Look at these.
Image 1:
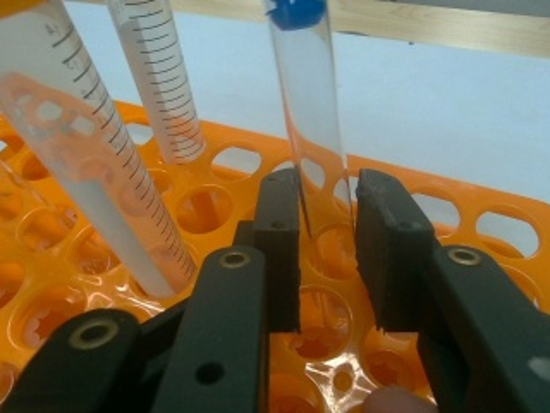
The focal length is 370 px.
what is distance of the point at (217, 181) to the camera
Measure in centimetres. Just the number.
12.8
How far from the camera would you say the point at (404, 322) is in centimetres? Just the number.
8.0
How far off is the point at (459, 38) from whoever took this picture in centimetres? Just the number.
29.0
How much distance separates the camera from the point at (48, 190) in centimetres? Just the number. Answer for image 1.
13.4
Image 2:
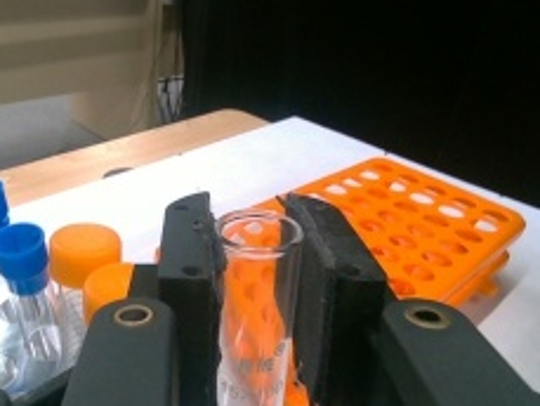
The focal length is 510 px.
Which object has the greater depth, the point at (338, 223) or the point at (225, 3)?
point at (225, 3)
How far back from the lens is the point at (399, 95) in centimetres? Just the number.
122.7
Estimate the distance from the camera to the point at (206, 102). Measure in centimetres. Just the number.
151.1
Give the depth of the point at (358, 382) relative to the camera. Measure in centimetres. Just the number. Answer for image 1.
8.7
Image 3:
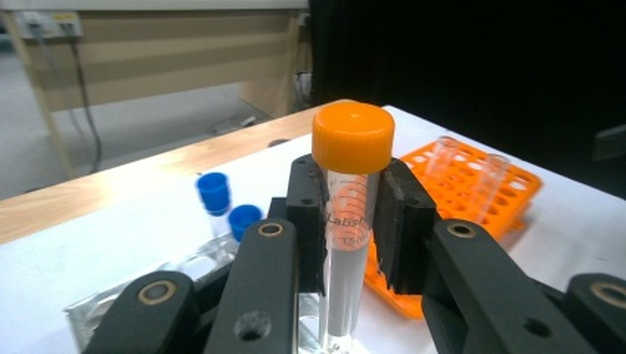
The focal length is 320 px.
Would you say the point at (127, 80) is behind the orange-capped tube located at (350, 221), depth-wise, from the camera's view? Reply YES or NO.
YES.
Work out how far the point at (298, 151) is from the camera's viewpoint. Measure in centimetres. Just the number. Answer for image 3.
45.0
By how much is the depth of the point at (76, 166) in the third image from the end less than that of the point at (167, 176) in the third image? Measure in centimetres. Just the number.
33.4
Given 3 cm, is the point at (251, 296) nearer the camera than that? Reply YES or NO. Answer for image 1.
NO.
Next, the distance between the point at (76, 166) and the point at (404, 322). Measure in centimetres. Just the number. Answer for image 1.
7.3
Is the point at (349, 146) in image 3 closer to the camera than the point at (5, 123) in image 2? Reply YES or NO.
YES.
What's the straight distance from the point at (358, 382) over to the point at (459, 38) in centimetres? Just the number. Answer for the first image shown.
29.9
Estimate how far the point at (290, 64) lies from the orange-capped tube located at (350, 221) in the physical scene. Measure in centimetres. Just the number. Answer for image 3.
184.0
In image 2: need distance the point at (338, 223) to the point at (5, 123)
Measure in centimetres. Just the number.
235.7
